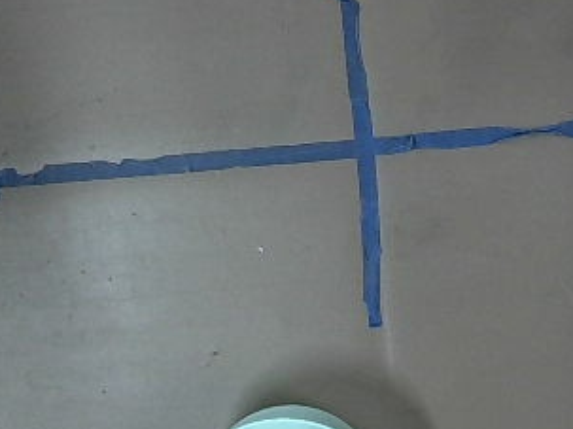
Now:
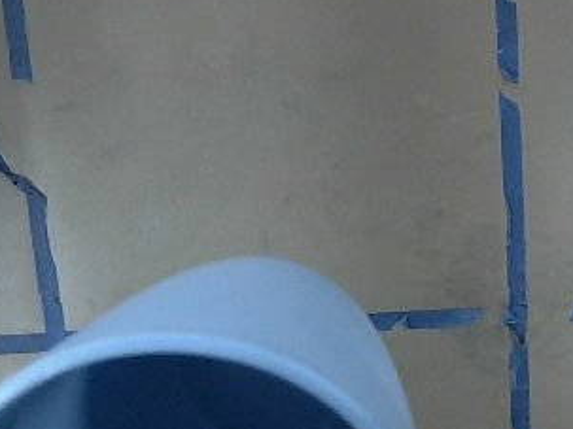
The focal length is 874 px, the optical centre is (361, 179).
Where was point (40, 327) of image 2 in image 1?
[349, 134]
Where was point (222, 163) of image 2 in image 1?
out of view
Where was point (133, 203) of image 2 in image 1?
[442, 7]
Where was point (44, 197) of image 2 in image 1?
[358, 4]
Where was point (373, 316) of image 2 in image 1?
out of view
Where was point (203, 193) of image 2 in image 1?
out of view
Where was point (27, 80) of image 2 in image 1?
out of view
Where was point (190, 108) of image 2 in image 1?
out of view
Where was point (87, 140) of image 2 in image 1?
out of view
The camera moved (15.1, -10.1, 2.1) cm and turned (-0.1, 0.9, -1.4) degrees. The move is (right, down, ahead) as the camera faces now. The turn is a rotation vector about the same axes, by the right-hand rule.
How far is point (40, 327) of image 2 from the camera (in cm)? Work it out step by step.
In image 1: (349, 134)
Lens distortion: small
Corrected for the turn = (349, 134) rotated by (0.1, -0.9, 1.4) degrees = (336, 132)
Disparity in x = 336 - 40 = 296 px
Pixels from centre = 336 - 361 = -25 px
Depth = (focal length * move right - pixels from centre * move ahead) / disparity = (874 * 15.1 - (-25) * 2.1) / 296 = (13197.4 - (-52.5)) / 296 = 13249.9 / 296 = 44.8 cm
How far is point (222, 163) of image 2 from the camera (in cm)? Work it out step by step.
In image 1: out of view, so can't triangulate
Depth: about 43.1 cm
